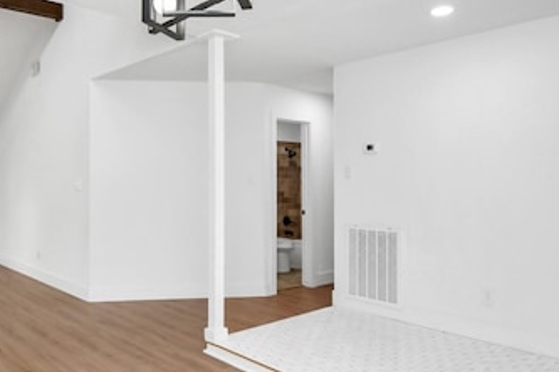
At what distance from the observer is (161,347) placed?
3.56 metres

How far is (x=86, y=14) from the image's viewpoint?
4976 millimetres

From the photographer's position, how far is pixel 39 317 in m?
4.24

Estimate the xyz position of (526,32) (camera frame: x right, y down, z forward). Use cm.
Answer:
(180, -115, 375)

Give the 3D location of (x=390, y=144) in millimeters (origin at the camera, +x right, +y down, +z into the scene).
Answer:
(979, -377, 4433)

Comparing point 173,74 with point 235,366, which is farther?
point 173,74

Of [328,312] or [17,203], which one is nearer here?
[328,312]

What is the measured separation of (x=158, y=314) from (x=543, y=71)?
151 inches

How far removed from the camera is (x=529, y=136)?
12.3 ft

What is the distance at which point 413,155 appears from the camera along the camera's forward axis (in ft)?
14.1

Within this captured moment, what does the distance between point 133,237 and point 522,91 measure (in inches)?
153

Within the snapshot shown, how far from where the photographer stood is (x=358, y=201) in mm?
4647

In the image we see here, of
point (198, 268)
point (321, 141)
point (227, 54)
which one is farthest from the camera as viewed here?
point (321, 141)

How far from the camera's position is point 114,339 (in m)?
3.71

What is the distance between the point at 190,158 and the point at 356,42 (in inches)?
87.6

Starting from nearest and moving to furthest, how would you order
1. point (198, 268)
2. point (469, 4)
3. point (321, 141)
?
point (469, 4), point (198, 268), point (321, 141)

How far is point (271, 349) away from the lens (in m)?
3.47

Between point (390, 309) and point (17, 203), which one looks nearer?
point (390, 309)

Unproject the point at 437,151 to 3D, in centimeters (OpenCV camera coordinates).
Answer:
(131, -29, 417)

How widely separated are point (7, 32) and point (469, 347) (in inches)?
250

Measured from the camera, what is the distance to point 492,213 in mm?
3905

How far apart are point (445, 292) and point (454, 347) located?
51 centimetres

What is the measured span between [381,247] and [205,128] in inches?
89.9
